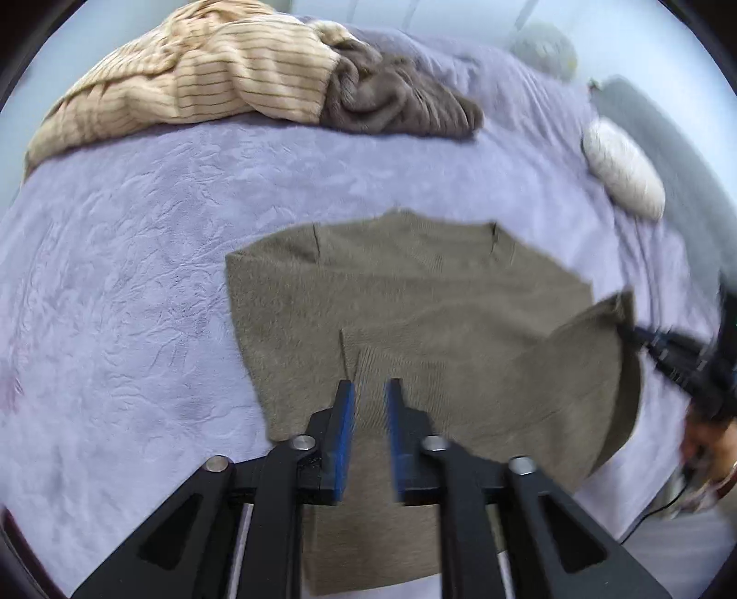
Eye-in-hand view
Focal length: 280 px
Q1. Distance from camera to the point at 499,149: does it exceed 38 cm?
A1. yes

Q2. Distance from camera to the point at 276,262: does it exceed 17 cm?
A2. yes

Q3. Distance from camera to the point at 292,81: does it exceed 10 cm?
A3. yes

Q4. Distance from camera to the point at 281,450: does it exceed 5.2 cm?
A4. yes

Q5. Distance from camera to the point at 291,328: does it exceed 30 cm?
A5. no

